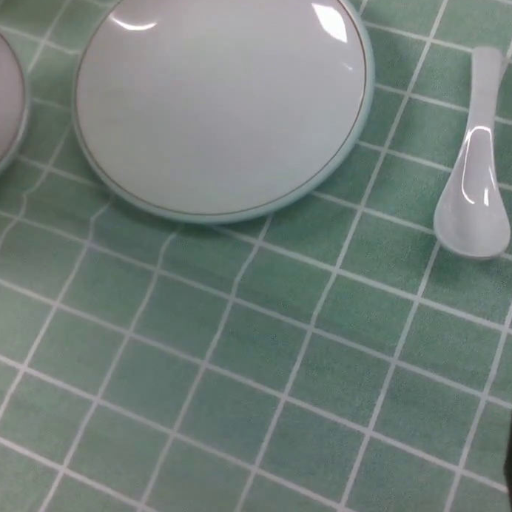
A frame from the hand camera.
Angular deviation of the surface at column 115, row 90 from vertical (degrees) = 82
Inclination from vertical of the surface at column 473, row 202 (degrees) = 74
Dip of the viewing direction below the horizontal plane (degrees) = 69
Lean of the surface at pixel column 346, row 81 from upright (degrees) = 71
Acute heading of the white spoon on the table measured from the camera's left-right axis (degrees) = 85
